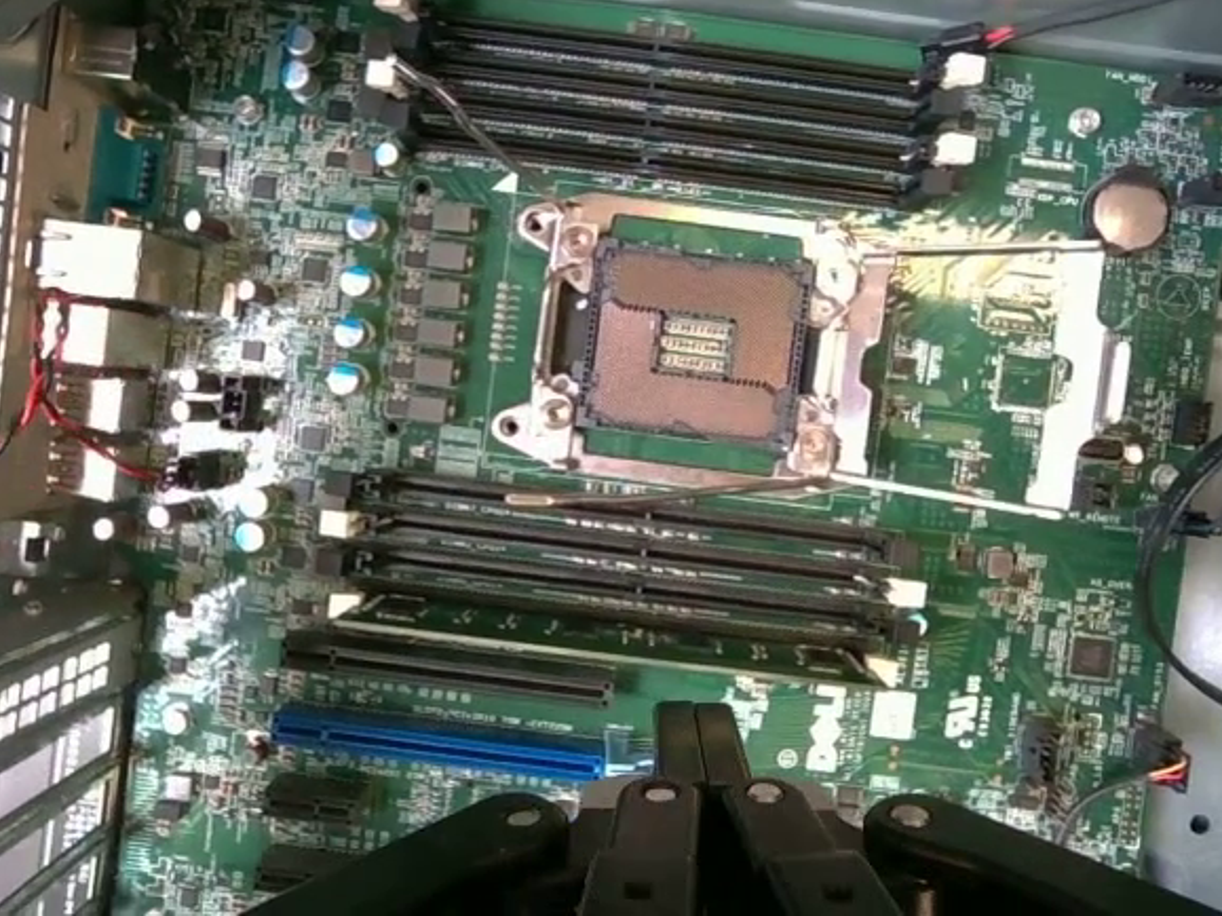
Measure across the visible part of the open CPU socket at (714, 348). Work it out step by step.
Actual size ≈ 8.5 cm
Edges: (538, 327), (859, 366)
Size in pixels = √((859 − 538)² + (366 − 327)²) = 323 px
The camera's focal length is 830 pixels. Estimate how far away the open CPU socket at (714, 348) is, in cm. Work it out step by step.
Depth = focal length × actual size / size in pixels = 830 × 8.5 / 323 = 21.8 cm
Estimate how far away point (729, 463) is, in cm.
22.8
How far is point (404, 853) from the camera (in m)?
0.09
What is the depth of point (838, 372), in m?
0.22
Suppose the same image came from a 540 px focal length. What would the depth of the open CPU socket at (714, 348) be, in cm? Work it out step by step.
Depth = focal length × actual size / size in pixels = 540 × 8.5 / 323 = 14.2 cm
